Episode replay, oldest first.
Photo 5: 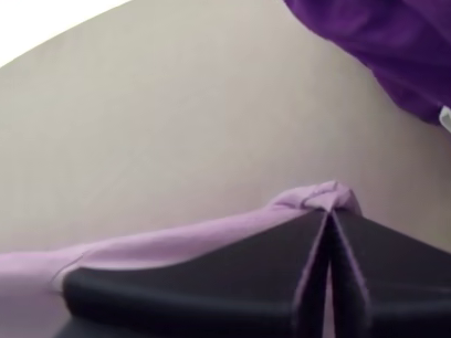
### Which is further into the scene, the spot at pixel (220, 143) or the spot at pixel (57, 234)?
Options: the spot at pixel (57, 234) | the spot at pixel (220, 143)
the spot at pixel (57, 234)

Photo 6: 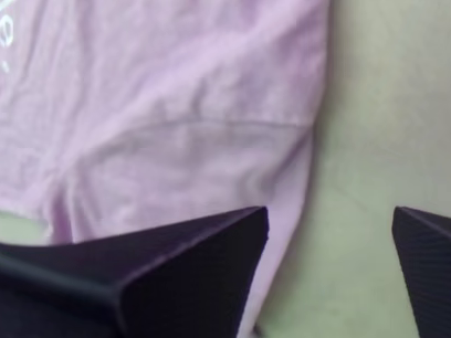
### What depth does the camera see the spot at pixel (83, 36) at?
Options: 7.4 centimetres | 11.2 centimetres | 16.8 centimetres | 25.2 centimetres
16.8 centimetres

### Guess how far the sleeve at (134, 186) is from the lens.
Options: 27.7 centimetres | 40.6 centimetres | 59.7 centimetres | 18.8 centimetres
18.8 centimetres

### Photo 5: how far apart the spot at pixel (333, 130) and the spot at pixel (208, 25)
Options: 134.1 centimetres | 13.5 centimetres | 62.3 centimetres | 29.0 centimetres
13.5 centimetres

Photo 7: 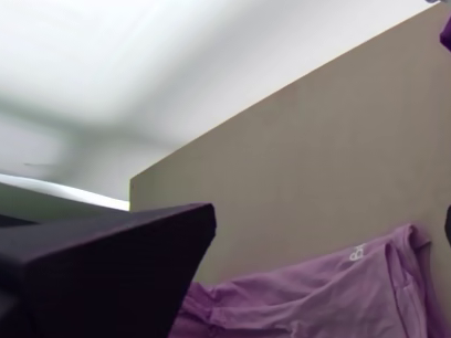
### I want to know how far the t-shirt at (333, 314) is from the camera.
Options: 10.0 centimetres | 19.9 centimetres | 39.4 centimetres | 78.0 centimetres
39.4 centimetres

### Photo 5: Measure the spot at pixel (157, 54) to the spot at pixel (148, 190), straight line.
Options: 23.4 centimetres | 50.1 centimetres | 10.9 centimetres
10.9 centimetres

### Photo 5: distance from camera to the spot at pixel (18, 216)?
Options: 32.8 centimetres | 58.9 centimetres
32.8 centimetres

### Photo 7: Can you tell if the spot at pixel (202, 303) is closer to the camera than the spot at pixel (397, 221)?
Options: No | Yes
No

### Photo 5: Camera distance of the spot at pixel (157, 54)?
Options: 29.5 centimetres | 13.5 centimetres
29.5 centimetres

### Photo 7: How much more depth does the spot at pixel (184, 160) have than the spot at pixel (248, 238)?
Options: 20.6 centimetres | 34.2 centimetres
20.6 centimetres

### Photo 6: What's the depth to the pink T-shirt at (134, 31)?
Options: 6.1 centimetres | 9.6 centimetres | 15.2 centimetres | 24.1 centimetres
15.2 centimetres

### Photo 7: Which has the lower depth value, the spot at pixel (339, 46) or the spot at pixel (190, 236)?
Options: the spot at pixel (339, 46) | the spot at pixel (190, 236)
the spot at pixel (190, 236)

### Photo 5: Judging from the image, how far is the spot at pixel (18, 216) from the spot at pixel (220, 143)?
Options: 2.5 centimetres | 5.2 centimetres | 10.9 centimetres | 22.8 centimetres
22.8 centimetres

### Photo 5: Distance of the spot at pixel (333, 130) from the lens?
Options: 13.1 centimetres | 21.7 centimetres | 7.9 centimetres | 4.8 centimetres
21.7 centimetres

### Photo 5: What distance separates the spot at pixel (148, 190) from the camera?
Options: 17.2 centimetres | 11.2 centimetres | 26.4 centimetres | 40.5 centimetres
26.4 centimetres

